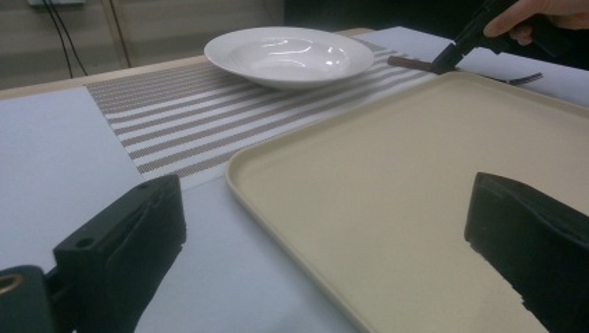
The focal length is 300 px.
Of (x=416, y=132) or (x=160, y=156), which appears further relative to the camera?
(x=416, y=132)

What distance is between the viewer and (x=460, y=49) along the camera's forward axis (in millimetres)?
402

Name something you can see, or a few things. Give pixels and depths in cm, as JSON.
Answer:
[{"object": "tines", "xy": [524, 78], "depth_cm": 43.1}, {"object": "tray", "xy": [417, 172], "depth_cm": 24.5}, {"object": "handle", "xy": [409, 64], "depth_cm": 45.3}]

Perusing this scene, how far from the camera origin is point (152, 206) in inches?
2.91

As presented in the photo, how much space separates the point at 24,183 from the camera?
0.714ft

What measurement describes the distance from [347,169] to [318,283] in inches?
4.35

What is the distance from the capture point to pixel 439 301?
0.158 metres

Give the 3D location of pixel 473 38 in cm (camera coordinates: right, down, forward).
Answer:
(22.8, -16.5, 38.2)

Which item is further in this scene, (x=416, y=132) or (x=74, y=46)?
(x=74, y=46)

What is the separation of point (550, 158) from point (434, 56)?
0.299m

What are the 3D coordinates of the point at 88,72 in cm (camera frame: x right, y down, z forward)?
(-86.8, -39.6, 125.7)

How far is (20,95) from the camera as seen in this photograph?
35.7 cm

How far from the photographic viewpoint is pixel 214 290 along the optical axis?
0.160 metres

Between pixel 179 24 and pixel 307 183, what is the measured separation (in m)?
1.492

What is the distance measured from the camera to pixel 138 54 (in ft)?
4.468

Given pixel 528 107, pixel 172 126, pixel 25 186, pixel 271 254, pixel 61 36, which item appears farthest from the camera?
pixel 61 36

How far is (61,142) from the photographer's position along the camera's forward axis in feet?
0.855

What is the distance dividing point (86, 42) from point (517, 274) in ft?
5.059
